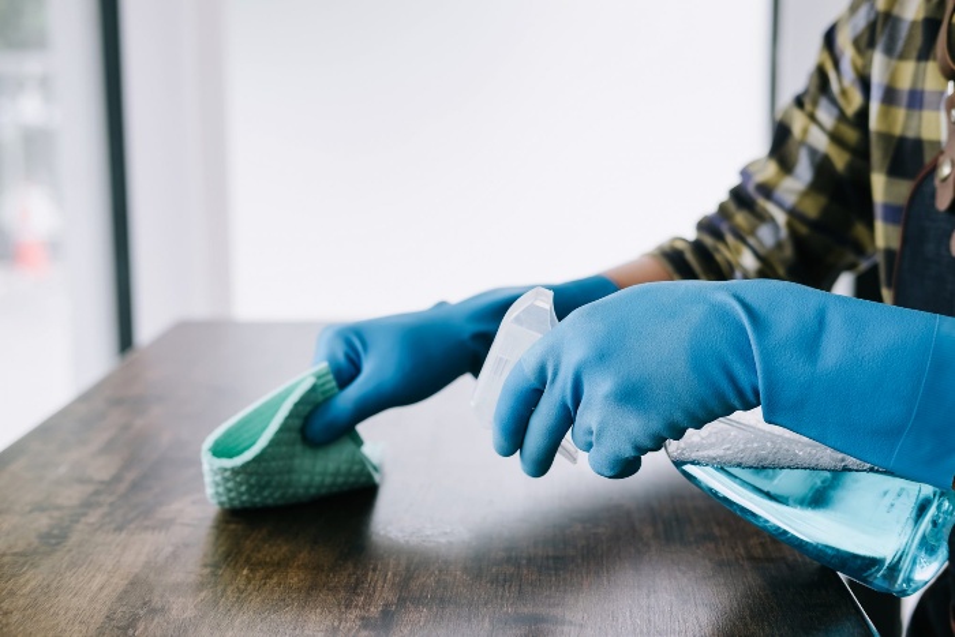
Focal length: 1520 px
- true distance the blue rubber glove at (419, 353) to the microfiber cloth at (283, 452): 14 cm.
